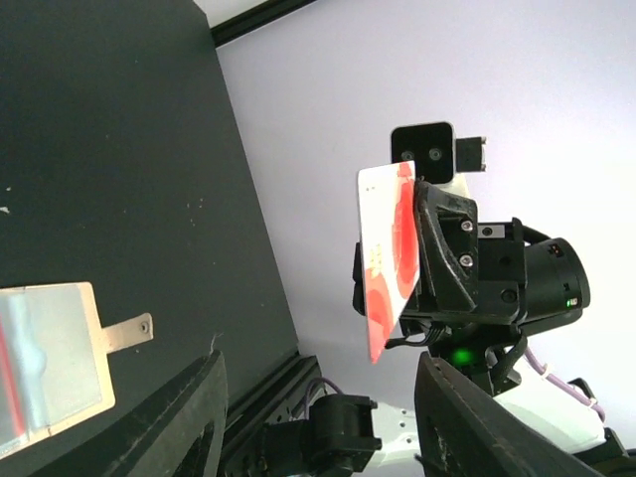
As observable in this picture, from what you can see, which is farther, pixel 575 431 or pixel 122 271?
pixel 575 431

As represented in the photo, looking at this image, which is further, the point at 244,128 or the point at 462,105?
the point at 244,128

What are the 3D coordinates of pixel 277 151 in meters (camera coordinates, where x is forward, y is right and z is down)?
(0.831, -0.087, -0.191)

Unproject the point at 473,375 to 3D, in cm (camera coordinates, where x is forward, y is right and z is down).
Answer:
(31.4, 12.5, 10.8)

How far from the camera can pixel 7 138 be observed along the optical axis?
0.976 ft

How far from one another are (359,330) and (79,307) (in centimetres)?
56.4

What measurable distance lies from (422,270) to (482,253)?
0.06 metres

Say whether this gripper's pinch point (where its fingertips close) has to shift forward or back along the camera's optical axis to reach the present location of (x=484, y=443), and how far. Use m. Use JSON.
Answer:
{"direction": "back", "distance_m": 0.039}

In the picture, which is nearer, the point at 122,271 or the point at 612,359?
the point at 122,271

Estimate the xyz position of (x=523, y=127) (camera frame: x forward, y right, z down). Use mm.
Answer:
(715, 377, -210)

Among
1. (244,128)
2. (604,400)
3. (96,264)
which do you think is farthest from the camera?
(244,128)

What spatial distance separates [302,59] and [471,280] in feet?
2.46

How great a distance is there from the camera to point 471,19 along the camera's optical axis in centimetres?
73.8

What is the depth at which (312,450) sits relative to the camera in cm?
44.8

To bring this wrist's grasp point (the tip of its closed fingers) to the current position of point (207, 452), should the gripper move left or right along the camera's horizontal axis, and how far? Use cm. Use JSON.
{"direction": "left", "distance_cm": 2.4}

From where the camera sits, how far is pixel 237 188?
685 millimetres

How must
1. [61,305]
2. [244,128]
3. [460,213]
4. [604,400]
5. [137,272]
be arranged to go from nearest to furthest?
[460,213]
[61,305]
[137,272]
[604,400]
[244,128]

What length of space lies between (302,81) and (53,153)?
586mm

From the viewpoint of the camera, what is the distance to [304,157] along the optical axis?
0.82m

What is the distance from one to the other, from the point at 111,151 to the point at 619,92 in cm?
81.0

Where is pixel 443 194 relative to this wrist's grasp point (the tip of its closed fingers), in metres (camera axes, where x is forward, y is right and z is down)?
(0.090, 0.059, -0.056)

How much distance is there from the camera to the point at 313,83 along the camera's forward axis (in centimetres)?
81.5

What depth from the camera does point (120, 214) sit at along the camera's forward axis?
389 mm

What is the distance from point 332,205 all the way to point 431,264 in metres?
0.62

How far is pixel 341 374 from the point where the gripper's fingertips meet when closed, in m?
0.74

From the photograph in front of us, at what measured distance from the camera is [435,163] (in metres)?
0.26

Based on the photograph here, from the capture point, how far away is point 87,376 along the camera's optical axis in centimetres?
29.9
